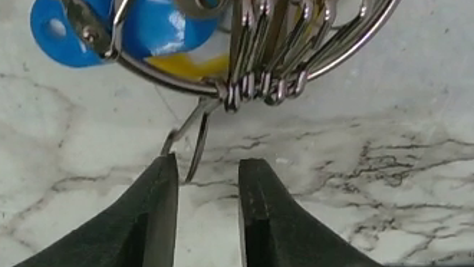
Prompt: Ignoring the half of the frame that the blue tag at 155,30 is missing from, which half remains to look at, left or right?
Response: left

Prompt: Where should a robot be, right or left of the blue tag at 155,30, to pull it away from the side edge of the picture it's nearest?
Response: right

